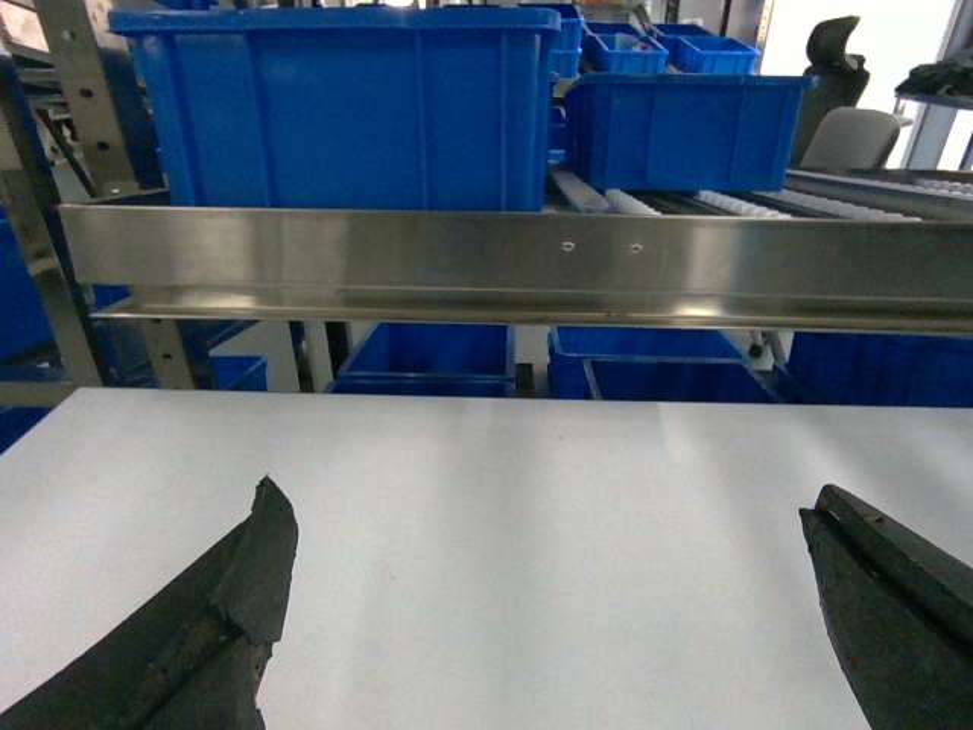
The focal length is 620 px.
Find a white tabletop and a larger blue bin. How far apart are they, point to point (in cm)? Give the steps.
White tabletop: at (532, 502), depth ≈ 48.0 cm
Larger blue bin: at (335, 107), depth ≈ 49.8 cm
Difference across the image ≈ 35.5 cm
Depth difference = 49.8 - 48.0 = 1.8 cm
Distance = √(difference across the image² + depth difference²) = √(35.5² + 1.8²) = 35.5 cm
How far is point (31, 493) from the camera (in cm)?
48.9
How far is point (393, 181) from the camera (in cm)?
52.2
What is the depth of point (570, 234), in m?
0.516
